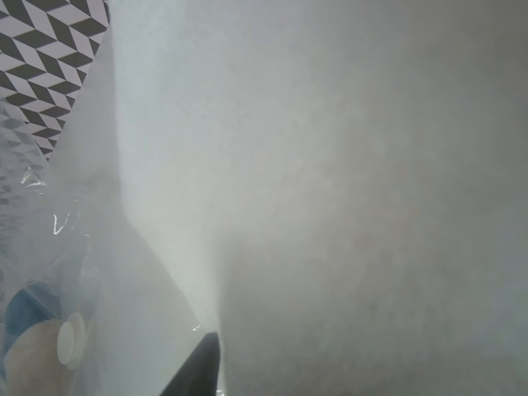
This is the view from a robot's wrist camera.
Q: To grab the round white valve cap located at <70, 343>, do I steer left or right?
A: Left
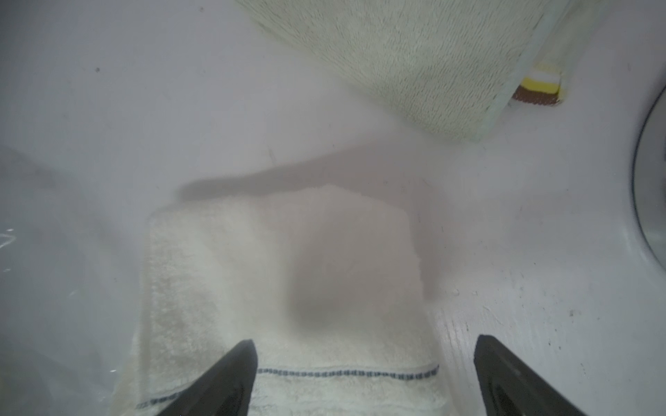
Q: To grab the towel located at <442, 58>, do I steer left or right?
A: Right
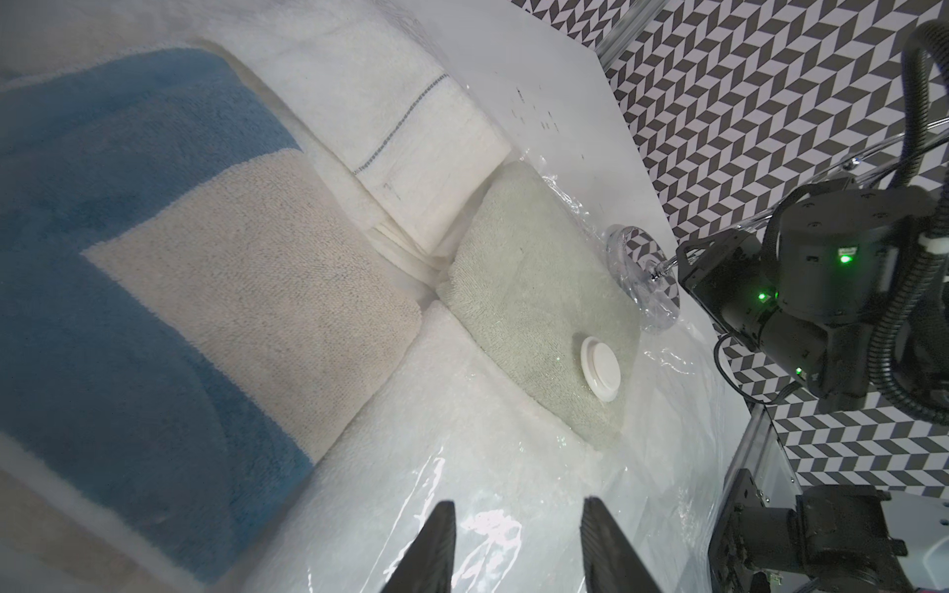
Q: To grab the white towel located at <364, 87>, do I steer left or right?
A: Left
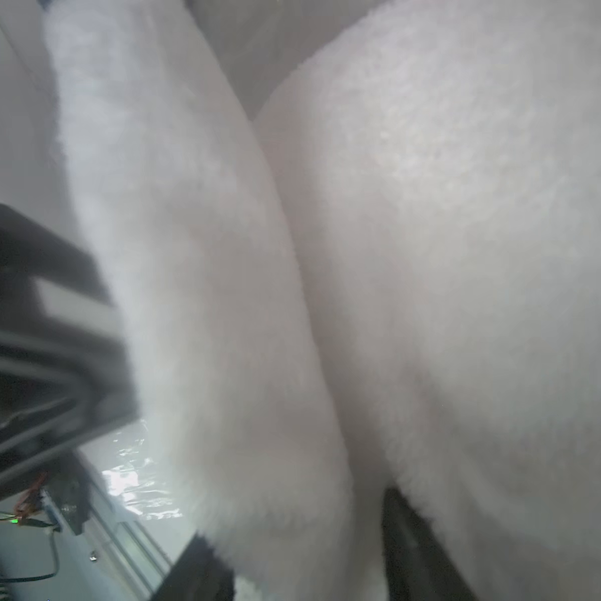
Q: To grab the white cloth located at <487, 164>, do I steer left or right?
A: Right
